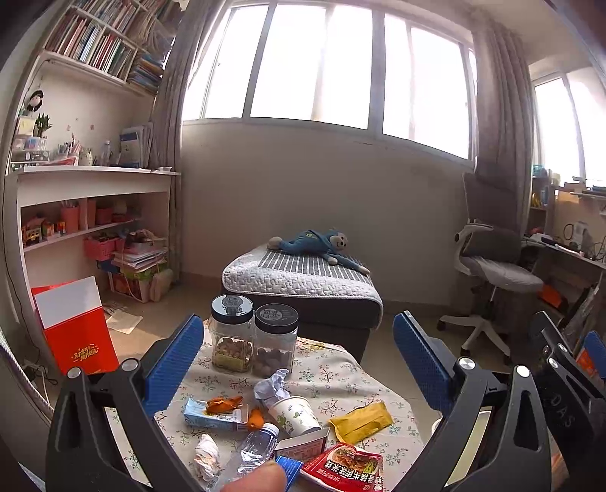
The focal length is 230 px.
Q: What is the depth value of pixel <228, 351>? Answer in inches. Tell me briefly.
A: Looking through the camera, pixel <228, 351> is about 18.3in away.
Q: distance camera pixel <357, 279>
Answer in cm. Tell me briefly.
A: Seen from the camera, pixel <357, 279> lies at a depth of 82.9cm.
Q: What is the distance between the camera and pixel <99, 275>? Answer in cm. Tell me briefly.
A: The camera sees pixel <99, 275> at a depth of 105.1cm.
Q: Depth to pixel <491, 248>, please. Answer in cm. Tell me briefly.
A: Pixel <491, 248> sits 102.3cm from the camera.
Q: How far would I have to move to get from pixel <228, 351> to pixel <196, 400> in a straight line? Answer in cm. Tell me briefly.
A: The segment joining pixel <228, 351> and pixel <196, 400> has a length of 14.4cm.
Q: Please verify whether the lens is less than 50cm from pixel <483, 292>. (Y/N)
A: N
